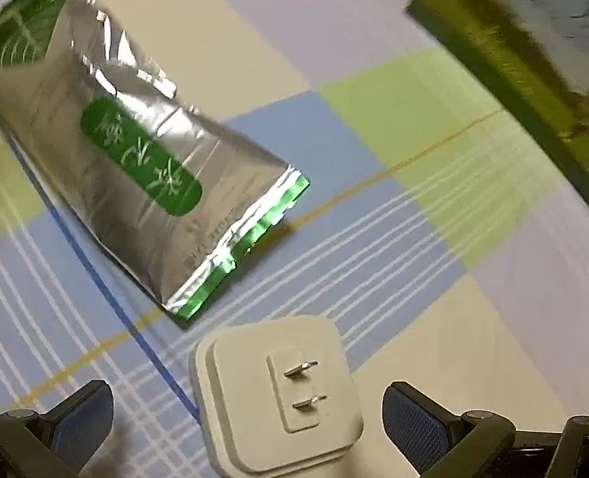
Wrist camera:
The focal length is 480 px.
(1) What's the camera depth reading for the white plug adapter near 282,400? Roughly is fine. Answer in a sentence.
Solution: The white plug adapter near 282,400 is at a depth of 18 cm.
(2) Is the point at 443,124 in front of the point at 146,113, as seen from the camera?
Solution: no
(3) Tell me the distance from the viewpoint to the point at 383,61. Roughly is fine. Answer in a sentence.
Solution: The camera is separated from the point at 383,61 by 33 cm.
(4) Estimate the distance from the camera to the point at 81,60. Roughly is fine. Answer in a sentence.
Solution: The camera sees the point at 81,60 at a depth of 18 cm.
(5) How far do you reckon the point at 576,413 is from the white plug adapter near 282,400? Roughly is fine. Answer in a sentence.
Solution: The direct distance between the point at 576,413 and the white plug adapter near 282,400 works out to 21 cm.
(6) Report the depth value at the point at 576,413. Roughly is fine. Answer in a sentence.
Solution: The estimated depth of the point at 576,413 from the camera is 26 cm.
